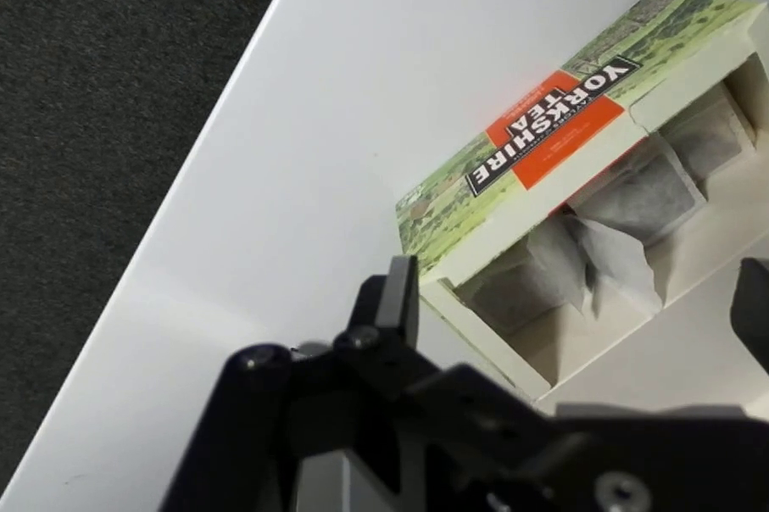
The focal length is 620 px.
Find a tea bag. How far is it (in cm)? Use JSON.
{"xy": [643, 197], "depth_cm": 42.0}
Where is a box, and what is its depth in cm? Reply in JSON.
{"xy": [692, 51], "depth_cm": 32.6}
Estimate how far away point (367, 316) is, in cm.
12.8
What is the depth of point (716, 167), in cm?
43.6
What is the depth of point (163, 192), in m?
1.256
